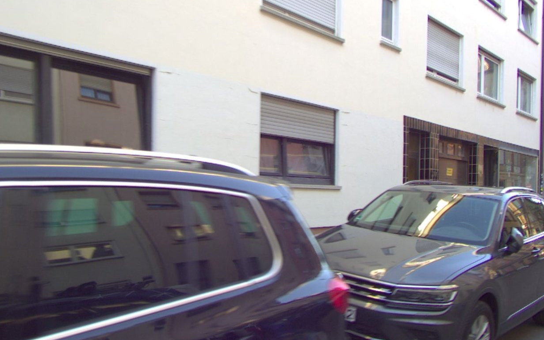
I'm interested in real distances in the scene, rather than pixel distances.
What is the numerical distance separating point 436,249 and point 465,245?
32 cm

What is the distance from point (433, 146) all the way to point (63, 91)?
860cm

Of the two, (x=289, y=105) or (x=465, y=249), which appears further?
(x=289, y=105)

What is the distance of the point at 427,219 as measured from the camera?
5889mm

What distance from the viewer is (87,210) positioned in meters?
1.41

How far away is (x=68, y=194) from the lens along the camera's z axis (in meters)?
1.41

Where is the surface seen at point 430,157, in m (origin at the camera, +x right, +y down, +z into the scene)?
(3.88, -0.28, 11.28)

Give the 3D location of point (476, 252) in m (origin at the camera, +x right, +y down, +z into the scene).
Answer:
(1.77, 0.70, 3.96)

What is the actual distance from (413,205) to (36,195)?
5.40 meters

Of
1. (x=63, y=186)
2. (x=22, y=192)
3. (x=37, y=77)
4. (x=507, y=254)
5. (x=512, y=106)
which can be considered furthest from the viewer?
(x=512, y=106)

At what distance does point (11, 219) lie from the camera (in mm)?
1210

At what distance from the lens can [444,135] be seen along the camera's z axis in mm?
12147

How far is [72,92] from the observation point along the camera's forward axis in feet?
27.9

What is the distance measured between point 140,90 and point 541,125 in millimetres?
16321

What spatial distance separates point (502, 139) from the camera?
14502mm

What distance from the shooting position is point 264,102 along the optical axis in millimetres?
7325

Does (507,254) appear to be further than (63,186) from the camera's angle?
Yes

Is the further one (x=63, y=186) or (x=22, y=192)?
(x=63, y=186)

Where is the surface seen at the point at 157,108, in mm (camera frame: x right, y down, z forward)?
(-1536, -790, 5791)

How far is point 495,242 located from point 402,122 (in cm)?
631

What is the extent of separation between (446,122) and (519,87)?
5568 millimetres

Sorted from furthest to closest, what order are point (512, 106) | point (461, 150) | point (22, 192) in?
point (512, 106)
point (461, 150)
point (22, 192)

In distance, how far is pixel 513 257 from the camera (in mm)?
4160
